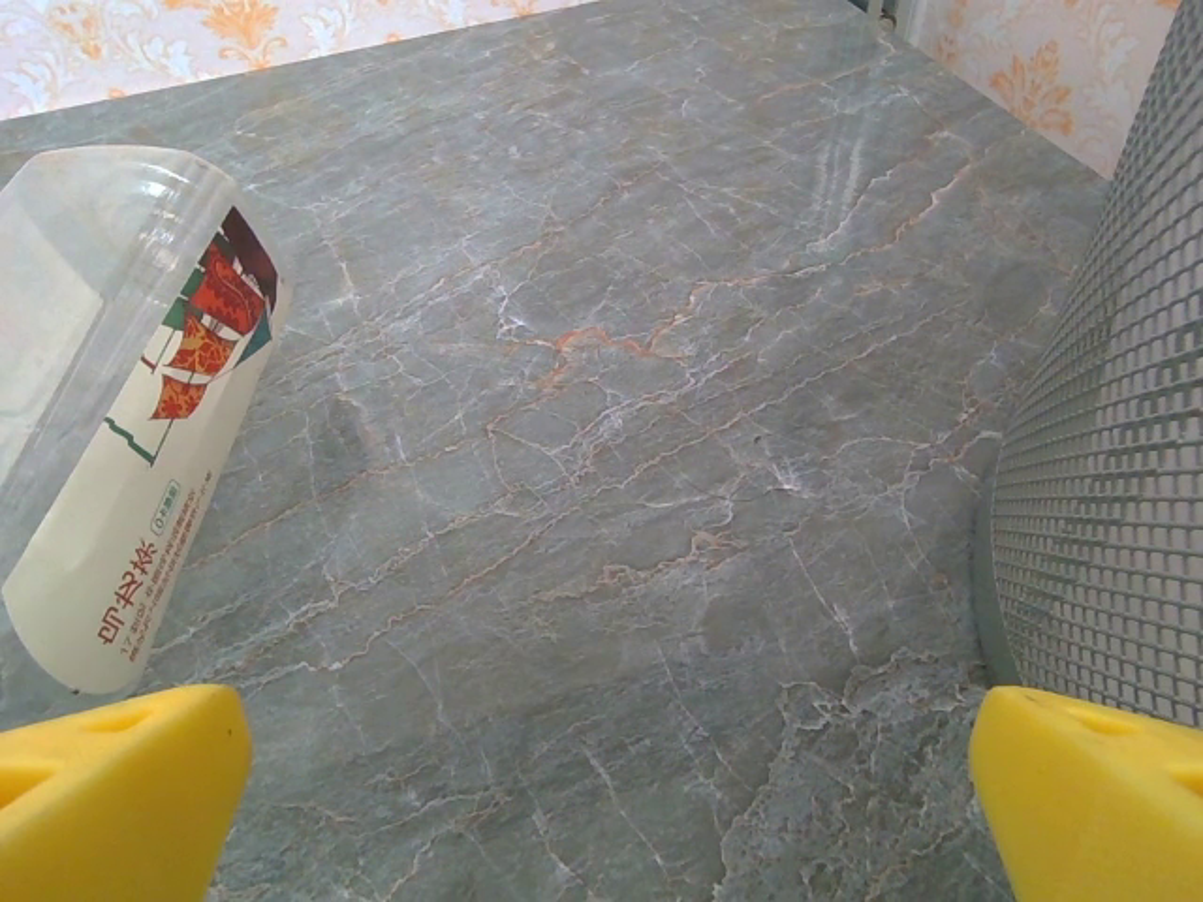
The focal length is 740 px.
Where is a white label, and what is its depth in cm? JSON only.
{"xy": [89, 583], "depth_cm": 14.0}
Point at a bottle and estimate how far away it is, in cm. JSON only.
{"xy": [147, 292], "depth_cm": 16.4}
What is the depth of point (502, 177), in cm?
29.3
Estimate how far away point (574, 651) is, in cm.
16.5
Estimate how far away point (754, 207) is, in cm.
26.8
